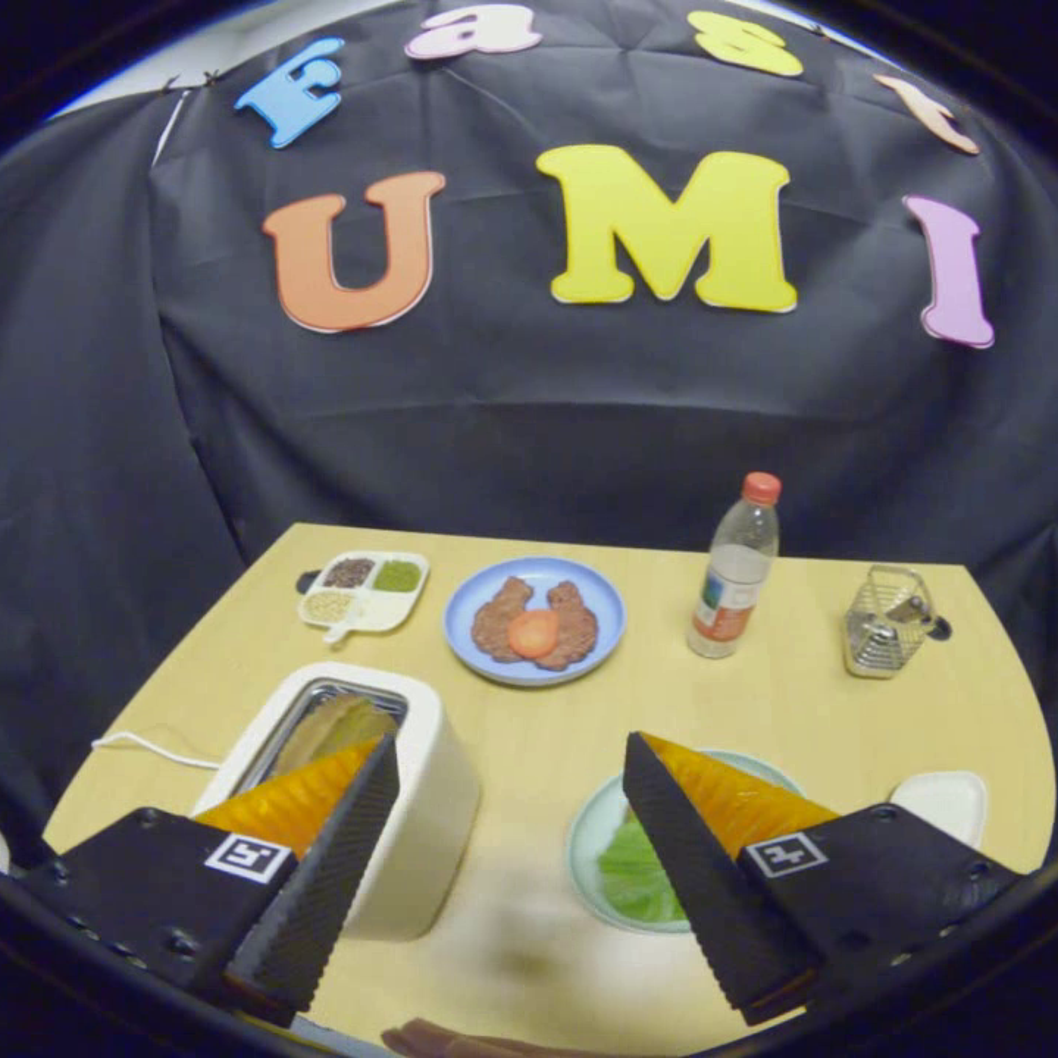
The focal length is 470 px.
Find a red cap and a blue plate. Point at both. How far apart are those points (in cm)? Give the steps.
Red cap: at (758, 482), depth: about 36.2 cm
Blue plate: at (542, 570), depth: about 60.7 cm
Offset across the image: about 20.0 cm
Depth offset = 60.7 - 36.2 = 24.5 cm
Distance = sqrt(offset across the image^2 + depth offset^2) = sqrt(20.0^2 + 24.5^2) = 31.6 cm
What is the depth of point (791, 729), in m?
0.371
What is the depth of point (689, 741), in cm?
38.3
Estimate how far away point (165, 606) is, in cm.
74.6
